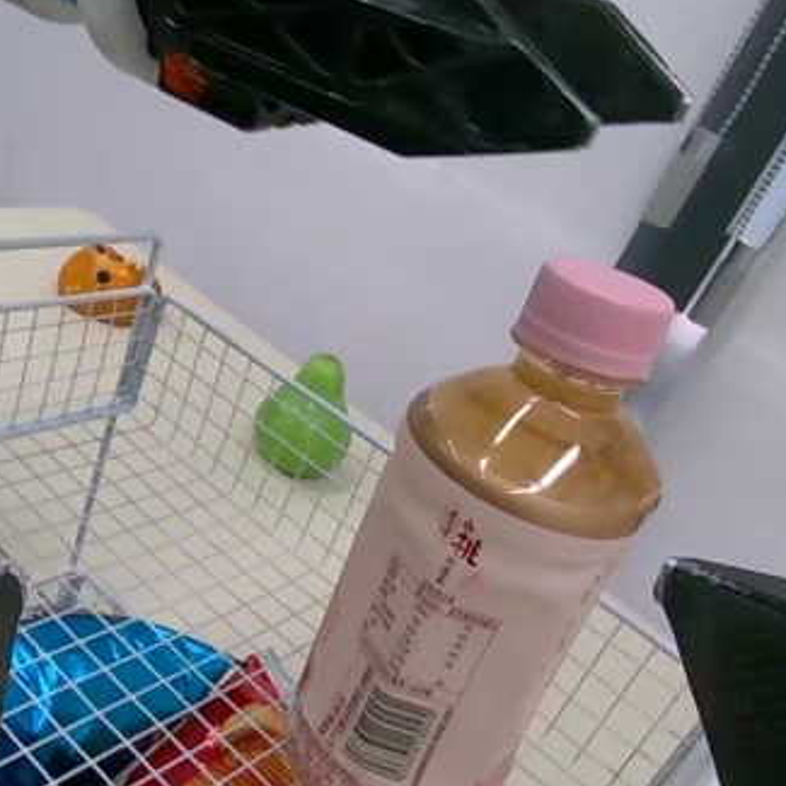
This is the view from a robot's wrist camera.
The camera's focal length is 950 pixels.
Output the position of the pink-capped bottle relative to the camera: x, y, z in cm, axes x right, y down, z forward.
(5.0, -0.3, 19.5)
